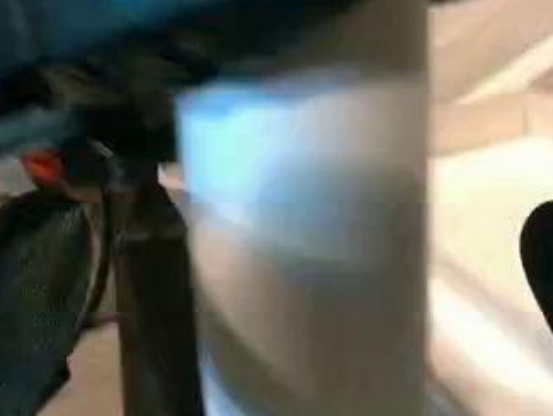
The spot at pixel x=502, y=326 is how far from the camera in millimetres? -> 287
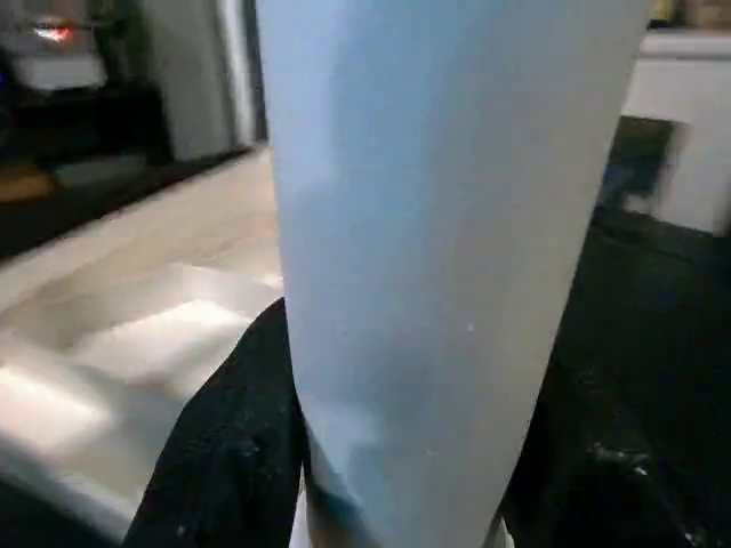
The spot at pixel x=544, y=497 is how far from the camera in millimetres? -> 68
